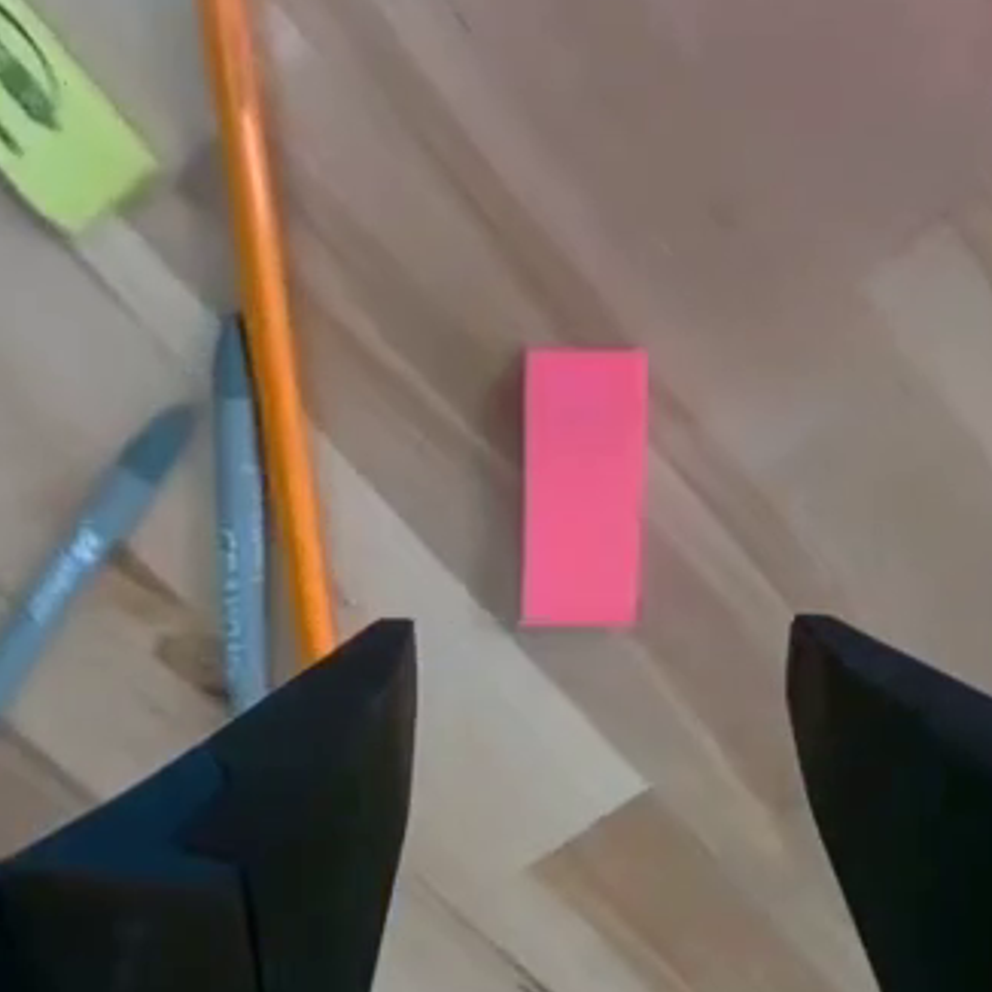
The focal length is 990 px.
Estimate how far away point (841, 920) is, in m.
0.210
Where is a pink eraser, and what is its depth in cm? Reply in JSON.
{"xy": [585, 400], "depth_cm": 17.3}
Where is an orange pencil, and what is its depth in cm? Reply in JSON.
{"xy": [302, 515], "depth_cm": 17.9}
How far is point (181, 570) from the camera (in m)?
0.189
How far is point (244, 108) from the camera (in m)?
0.157
